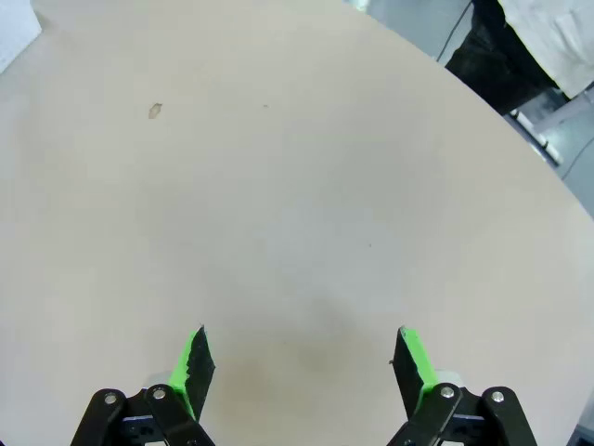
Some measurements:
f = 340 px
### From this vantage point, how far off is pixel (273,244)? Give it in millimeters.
About 255 millimeters.

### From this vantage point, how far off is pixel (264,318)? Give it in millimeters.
About 244 millimeters.

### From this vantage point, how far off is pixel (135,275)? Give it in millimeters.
About 236 millimeters.

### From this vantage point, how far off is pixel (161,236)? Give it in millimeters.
About 245 millimeters.

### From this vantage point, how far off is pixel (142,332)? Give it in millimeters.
About 229 millimeters.

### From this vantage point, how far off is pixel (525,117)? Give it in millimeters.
About 1208 millimeters.

